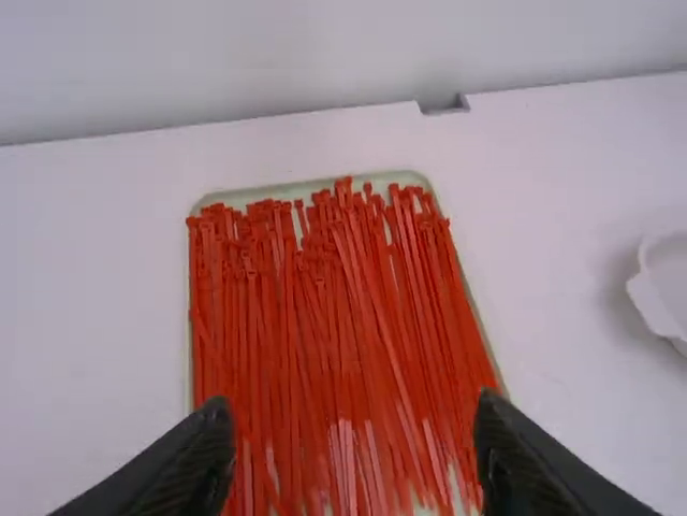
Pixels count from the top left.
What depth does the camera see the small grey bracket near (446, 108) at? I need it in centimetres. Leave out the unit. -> 59.9
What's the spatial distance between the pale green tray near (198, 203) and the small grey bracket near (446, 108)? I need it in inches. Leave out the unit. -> 14.6
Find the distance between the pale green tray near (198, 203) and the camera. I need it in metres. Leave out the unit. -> 0.442
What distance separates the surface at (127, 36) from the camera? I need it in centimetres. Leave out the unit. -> 43.6
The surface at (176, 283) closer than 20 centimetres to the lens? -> No.
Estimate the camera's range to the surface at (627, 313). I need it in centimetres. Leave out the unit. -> 40.4
